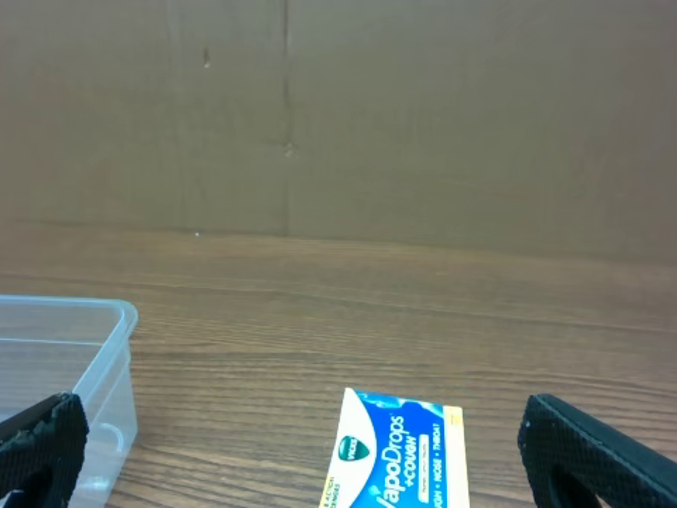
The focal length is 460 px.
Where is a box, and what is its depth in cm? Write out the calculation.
Pixel: (399, 456)
Edge pixels: (334, 448), (463, 448)
Span in the image = 463 − 334 = 129 px
Real span ≈ 7.9 cm
Distance from the camera = focal length × real span ÷ span in the image = 460 × 7.9 ÷ 129 = 28.2 cm
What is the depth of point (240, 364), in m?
0.40
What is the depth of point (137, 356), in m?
0.41
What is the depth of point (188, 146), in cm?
61.3
